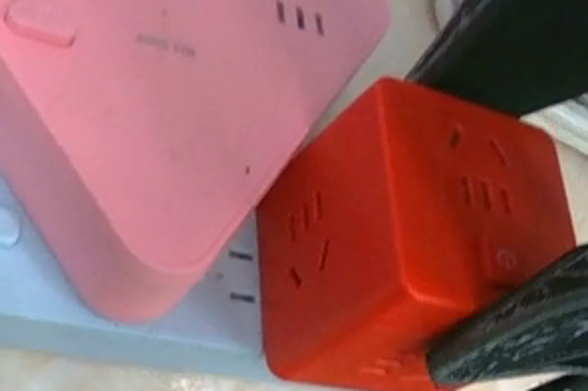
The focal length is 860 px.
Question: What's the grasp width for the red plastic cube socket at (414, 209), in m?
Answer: 0.084

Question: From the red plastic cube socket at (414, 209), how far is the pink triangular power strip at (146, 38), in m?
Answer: 0.078

